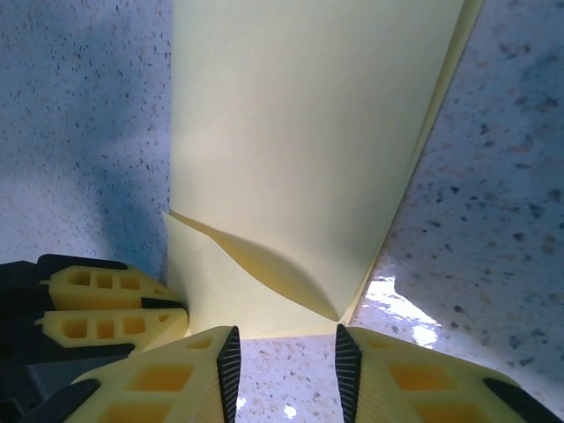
(1) please estimate depth for the spot at <127, 211>
I need it in metres. Answer in JSON.
Solution: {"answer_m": 0.194}
(2) Which one is closer up, the spot at <379, 213> or the spot at <225, 189>? Answer in JSON.
Solution: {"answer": "spot at <379, 213>"}
(3) Which of the spot at <59, 147> and the spot at <314, 179> is the camera farther from? Answer in JSON.
Solution: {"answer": "spot at <59, 147>"}
(4) Distance, the spot at <127, 211> to the spot at <215, 301>, in metres? Answer in JSON.
Solution: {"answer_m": 0.079}
(5) What's the z-distance of the spot at <215, 301> from the camera, in metres? Answer in JSON.
Solution: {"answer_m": 0.160}
(6) What depth would a depth sensor at the camera report for the spot at <389, 164>, in metres? Answer in JSON.
Solution: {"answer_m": 0.095}
